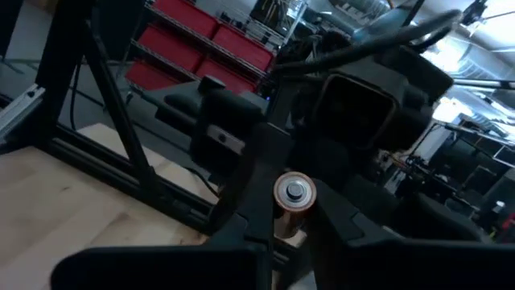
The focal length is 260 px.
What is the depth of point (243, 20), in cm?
309.2
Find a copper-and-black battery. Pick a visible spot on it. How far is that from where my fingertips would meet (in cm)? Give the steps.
Where the fingertips would meet: pixel (285, 191), depth: about 10.9 cm
Copper-and-black battery: pixel (294, 188), depth: about 8.8 cm
Ahead = object depth - fingertip depth = 8.8 - 10.9 = -2.1 cm
Right of the fingertips: about 0.1 cm
Down from the fingertips: about -0.5 cm
Straight-line distance = sqrt(ahead^2 + right^2 + down^2) = sqrt((-2.1)^2 + 0.1^2 + (-0.5)^2) = 2.2 cm
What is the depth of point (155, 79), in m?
2.255
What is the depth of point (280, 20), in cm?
356.6
